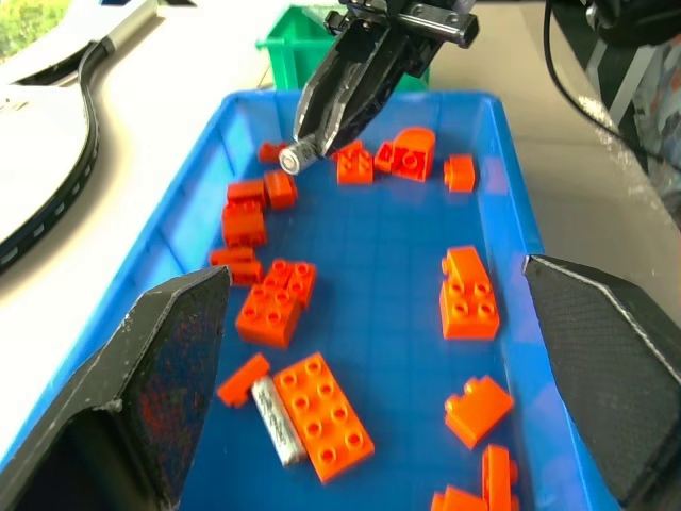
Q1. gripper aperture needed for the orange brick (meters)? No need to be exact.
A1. 0.03 m

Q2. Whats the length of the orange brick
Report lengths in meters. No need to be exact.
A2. 0.06 m

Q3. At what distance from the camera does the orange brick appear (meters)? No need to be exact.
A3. 0.22 m

